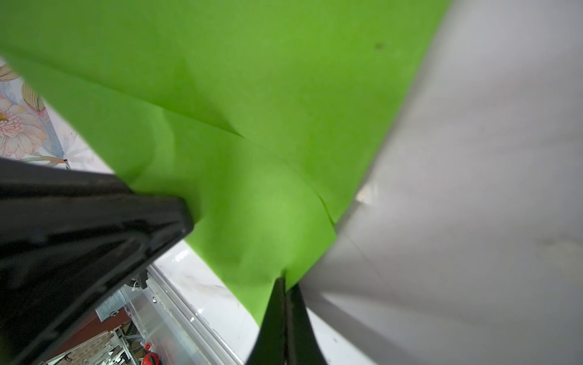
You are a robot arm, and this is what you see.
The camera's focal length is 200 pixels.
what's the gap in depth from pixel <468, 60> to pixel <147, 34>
Around 0.9 inches

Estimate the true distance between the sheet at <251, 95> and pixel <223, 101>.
Around 0.4 inches

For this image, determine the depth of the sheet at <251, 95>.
Around 2.2 inches

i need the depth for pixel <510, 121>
Around 1.5 inches

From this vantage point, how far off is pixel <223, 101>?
Around 2.4 inches

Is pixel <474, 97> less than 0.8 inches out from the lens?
Nope

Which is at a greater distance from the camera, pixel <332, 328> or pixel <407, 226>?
Pixel <332, 328>

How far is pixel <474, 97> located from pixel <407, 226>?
Around 1.2 inches

